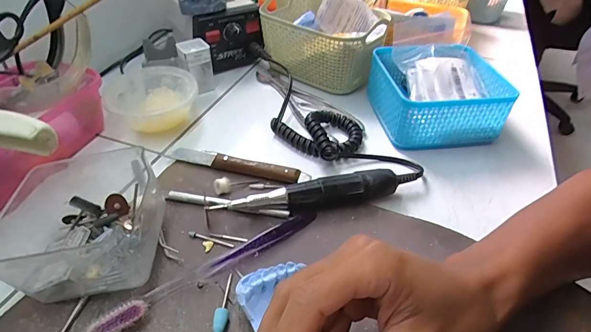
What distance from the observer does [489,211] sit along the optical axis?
0.347m

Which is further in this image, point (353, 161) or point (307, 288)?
point (353, 161)

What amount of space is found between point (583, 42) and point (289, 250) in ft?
5.497

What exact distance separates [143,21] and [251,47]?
0.233 m

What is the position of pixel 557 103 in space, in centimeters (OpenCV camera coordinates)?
(121.5, -29.0, 170.9)

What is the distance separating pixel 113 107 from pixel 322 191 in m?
0.241

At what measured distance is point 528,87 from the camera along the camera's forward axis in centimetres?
48.0

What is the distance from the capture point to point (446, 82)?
1.381ft

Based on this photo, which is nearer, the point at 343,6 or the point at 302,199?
the point at 302,199

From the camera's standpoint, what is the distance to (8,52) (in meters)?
0.355

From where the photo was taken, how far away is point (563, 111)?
1694 millimetres

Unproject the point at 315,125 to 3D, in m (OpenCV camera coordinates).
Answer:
(0.022, -0.044, 0.394)

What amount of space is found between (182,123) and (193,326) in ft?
0.812

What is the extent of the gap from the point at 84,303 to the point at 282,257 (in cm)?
14.9

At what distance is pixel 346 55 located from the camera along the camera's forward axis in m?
0.448

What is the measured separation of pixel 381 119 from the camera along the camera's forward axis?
442mm

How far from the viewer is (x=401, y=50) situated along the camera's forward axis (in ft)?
1.458

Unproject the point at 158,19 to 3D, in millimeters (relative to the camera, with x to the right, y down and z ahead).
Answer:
(-235, -252, 634)

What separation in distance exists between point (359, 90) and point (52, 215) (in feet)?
1.220

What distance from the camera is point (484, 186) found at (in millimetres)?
374

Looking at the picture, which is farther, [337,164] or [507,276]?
[337,164]

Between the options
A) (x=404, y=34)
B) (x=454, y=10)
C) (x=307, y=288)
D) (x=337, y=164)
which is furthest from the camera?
(x=454, y=10)

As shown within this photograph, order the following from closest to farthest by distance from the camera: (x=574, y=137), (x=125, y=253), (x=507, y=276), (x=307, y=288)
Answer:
(x=307, y=288), (x=507, y=276), (x=125, y=253), (x=574, y=137)
